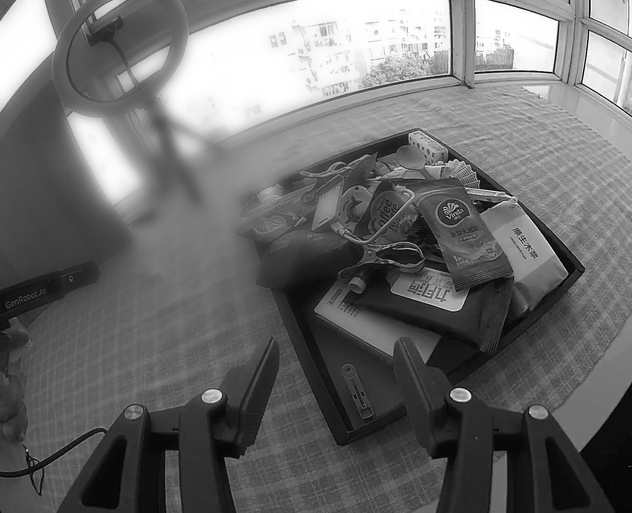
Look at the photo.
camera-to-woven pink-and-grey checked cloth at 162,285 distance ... 39.1 centimetres
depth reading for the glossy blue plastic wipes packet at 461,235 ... 22.7 centimetres
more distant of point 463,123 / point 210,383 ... Point 463,123
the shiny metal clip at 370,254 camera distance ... 24.9 centimetres
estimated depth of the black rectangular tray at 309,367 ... 22.5 centimetres
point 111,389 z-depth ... 29.7 centimetres
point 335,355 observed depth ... 26.9 centimetres
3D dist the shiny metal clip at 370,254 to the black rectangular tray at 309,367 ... 11.4 centimetres
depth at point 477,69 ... 63.0 centimetres
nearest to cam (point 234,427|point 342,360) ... Point 234,427
